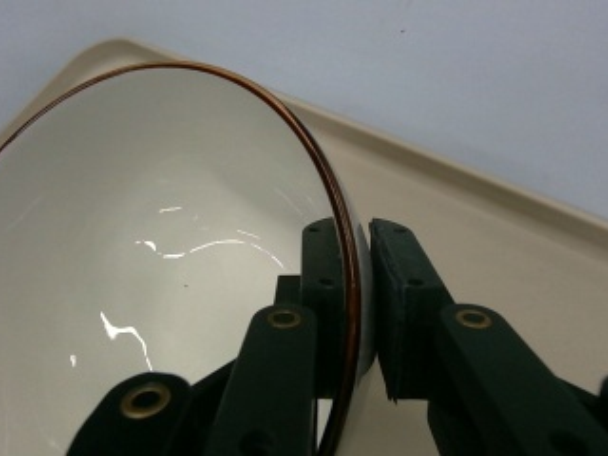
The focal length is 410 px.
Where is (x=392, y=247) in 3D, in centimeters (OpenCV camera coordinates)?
(1.9, 0.4, 8.8)

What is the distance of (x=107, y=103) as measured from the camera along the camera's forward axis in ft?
0.407

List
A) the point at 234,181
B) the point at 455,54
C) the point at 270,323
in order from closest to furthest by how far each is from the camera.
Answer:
the point at 270,323
the point at 234,181
the point at 455,54

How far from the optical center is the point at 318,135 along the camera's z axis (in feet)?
0.651

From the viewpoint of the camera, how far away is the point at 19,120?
0.255 metres

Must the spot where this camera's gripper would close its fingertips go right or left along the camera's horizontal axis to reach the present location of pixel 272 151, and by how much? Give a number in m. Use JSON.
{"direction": "left", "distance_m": 0.022}

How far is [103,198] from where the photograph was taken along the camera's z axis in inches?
6.35

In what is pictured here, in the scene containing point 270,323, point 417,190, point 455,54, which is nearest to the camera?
point 270,323

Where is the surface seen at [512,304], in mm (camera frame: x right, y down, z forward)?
(74, 28, 145)

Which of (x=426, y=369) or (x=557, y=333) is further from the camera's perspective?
(x=557, y=333)

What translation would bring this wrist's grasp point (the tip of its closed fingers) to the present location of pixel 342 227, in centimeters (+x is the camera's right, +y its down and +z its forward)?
(-0.5, -0.7, -2.8)

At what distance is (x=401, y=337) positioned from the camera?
7.4 centimetres

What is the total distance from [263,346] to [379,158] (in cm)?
13.6

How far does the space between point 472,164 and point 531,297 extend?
60 millimetres

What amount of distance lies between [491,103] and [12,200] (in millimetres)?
195

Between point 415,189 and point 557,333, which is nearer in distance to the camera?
point 557,333

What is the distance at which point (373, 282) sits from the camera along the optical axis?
0.088m

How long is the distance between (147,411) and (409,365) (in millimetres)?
45

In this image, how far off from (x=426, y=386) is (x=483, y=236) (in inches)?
3.89

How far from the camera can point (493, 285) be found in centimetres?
14.9

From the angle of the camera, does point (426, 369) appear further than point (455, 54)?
No

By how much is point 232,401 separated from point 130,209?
0.132 metres

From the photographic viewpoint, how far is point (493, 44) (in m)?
0.198

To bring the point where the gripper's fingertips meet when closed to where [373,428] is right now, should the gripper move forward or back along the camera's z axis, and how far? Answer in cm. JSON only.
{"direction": "forward", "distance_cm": 2.8}

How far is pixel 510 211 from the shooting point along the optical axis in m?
0.157

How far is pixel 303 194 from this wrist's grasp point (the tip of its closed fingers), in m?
0.032

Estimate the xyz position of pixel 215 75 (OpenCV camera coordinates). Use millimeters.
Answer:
(-22, -38, 104)
